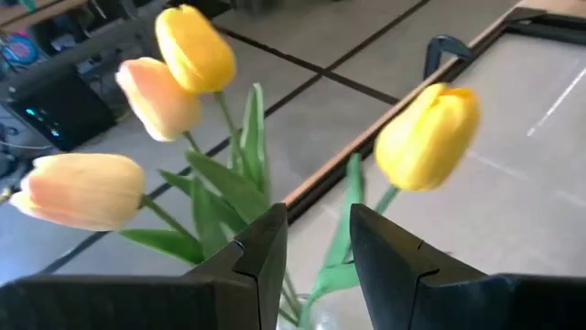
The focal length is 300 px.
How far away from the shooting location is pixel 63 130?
2.320m

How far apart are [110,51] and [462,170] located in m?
3.225

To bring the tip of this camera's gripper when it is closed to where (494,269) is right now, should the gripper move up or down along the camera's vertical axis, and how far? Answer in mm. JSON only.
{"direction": "down", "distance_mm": 99}

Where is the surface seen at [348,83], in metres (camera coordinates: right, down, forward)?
(0.379, -0.591, 2.098)

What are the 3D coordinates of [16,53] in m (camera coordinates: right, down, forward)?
(-2.242, -0.915, 2.367)

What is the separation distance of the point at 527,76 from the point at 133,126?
2.580 metres

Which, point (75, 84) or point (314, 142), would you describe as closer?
point (314, 142)

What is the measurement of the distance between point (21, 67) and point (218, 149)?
1.757 meters

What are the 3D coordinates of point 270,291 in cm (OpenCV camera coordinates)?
(-0.6, 3.0, 7.1)

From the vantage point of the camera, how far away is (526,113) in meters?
0.477

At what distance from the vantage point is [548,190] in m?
0.388

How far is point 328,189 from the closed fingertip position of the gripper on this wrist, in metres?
0.367

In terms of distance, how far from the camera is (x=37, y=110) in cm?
216.9

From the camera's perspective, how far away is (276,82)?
2.351 metres

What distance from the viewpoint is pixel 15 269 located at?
1687 mm

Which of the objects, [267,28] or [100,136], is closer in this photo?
[100,136]

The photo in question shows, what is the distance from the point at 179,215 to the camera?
1.662 meters

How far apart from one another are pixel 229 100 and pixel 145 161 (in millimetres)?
772

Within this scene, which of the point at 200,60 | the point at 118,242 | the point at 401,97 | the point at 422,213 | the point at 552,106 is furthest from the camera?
the point at 401,97

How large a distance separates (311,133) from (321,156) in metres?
0.212

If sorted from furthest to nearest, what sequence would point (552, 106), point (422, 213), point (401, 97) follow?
point (401, 97) → point (552, 106) → point (422, 213)

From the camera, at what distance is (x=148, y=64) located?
0.158 meters

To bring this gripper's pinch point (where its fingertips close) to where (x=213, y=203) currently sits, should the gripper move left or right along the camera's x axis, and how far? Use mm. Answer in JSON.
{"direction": "left", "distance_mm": 57}

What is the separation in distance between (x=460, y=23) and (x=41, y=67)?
10.477 ft

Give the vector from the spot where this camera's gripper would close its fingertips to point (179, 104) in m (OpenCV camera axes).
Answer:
(-0.073, -0.053, 0.051)

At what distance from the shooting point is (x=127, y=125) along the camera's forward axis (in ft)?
8.041
